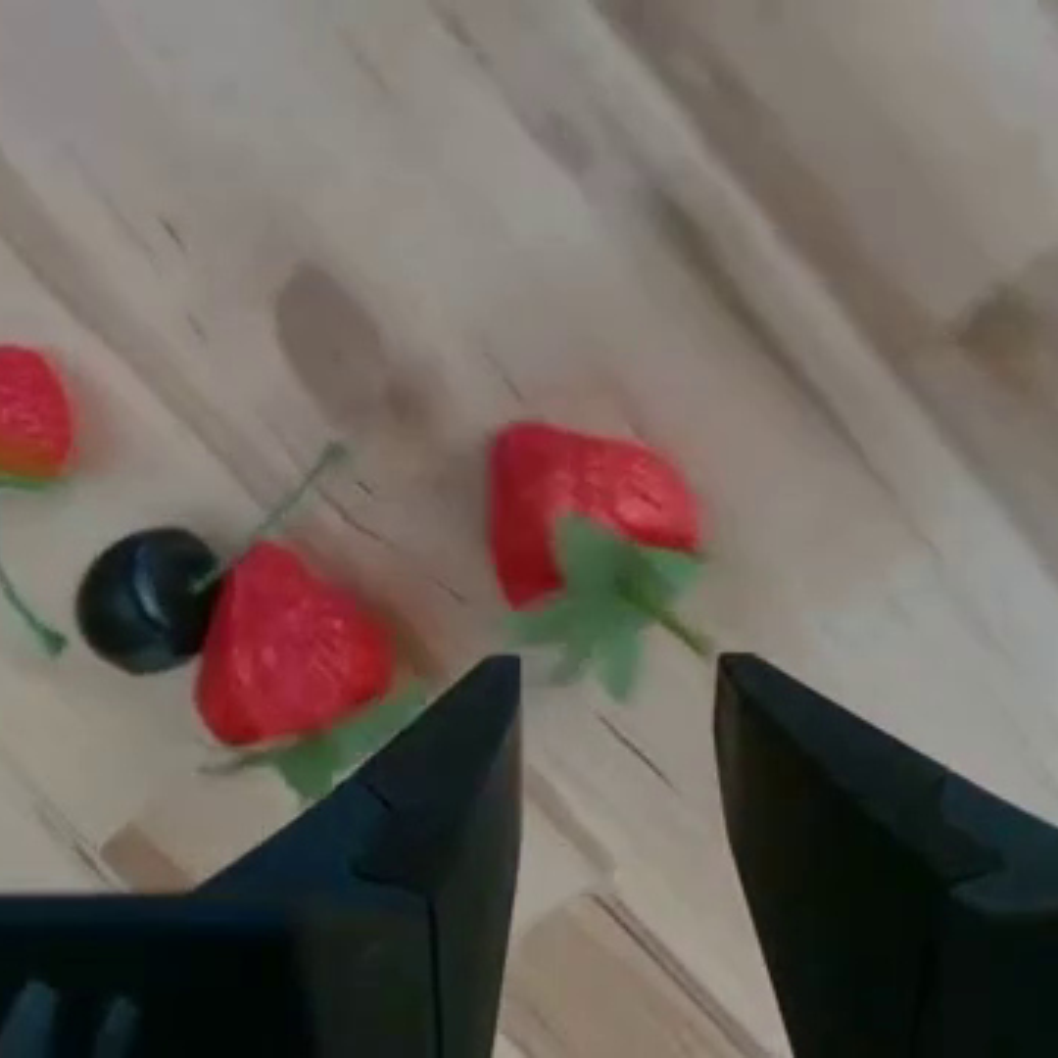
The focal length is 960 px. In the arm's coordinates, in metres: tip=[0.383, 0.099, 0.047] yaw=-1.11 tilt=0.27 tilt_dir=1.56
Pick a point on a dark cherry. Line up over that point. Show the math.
Dark cherry: at (145, 603)
Spot straight below the gripper: (660, 612)
Gap right in the image ≈ -0.085 m
Gap up in the image ≈ -0.005 m
Image right, in the arm's axes = (cos(yaw), sin(yaw)) = (cos(-1.11), sin(-1.11)) = (0.445, -0.896)
Image up, in the arm's axes = (-sin(yaw), cos(yaw)) = (0.896, 0.445)
Move = gap right × image right + gap up × image up = -0.085 × (0.445, -0.896) + (-0.005) × (0.896, 0.445) = (-0.042, 0.074) m
New position = tip + move = (0.383, 0.099) + (-0.042, 0.074) = (0.341, 0.173) m
Length of the move = √((-0.042)² + 0.074²) = 0.085 m
Already lined up (within 0.02 m)? 0.085 ≥ 0.02, so no
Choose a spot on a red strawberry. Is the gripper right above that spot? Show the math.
Red strawberry: at (295, 659)
Spot straight below the gripper: (660, 612)
Gap right in the image ≈ -0.055 m
Gap up in the image ≈ -0.010 m
Image right, in the arm's axes = (cos(yaw), sin(yaw)) = (cos(-1.11), sin(-1.11)) = (0.445, -0.896)
Image up, in the arm's axes = (-sin(yaw), cos(yaw)) = (0.896, 0.445)
Move = gap right × image right + gap up × image up = -0.055 × (0.445, -0.896) + (-0.010) × (0.896, 0.445) = (-0.033, 0.045) m
New position = tip + move = (0.383, 0.099) + (-0.033, 0.045) = (0.350, 0.144) m
Length of the move = √((-0.033)² + 0.045²) = 0.056 m
Lined up (within 0.02 m)? 0.056 ≥ 0.02, so no
